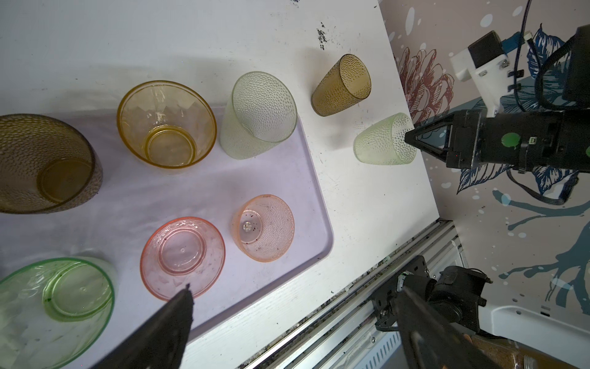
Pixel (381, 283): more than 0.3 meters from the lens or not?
Yes.
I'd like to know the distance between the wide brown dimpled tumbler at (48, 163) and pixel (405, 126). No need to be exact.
~0.45 meters.
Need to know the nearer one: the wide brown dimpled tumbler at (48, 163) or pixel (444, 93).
The wide brown dimpled tumbler at (48, 163).
